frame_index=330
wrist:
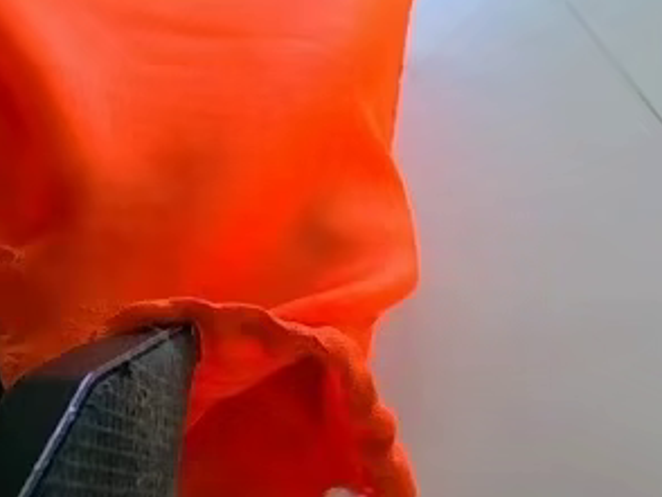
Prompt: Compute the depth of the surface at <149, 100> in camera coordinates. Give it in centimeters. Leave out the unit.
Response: 14

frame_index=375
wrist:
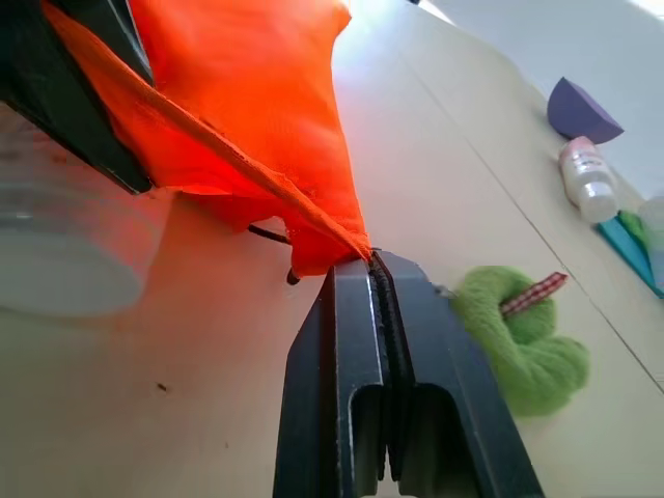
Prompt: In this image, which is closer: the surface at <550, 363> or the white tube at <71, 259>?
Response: white tube at <71, 259>

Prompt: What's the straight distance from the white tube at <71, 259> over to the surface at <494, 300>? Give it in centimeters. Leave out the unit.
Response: 15

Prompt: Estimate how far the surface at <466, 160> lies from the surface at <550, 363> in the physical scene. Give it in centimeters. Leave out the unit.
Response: 19

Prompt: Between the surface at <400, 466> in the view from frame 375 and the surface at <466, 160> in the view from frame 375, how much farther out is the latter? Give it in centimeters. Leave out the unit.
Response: 24

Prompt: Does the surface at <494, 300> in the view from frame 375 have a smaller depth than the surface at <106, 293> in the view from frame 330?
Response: no

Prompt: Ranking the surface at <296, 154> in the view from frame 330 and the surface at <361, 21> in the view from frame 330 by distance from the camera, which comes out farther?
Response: surface at <361, 21> in the view from frame 330

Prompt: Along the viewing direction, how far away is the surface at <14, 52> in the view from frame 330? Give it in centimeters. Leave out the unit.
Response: 14

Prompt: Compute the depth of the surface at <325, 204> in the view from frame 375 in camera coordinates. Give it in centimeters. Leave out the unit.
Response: 10

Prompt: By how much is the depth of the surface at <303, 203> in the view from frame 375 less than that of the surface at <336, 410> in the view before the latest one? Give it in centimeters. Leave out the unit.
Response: 3

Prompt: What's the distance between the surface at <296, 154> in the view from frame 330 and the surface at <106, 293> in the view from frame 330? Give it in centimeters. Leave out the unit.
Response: 5

